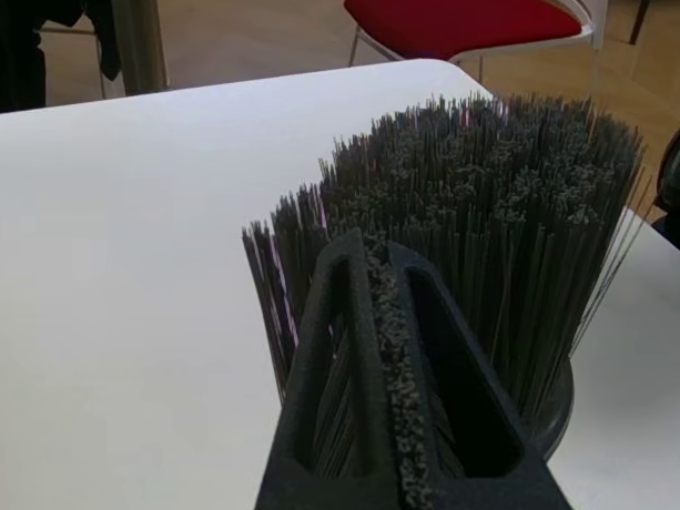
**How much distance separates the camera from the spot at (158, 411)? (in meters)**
Maybe 0.310 m.

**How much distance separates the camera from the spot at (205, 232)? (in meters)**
Maybe 0.414 m.

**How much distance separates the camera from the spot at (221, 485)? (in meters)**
Maybe 0.283 m.

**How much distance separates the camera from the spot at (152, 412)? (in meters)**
Maybe 0.310 m.

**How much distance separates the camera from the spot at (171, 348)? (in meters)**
Maybe 0.341 m.

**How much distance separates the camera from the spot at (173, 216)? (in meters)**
Maybe 0.425 m.

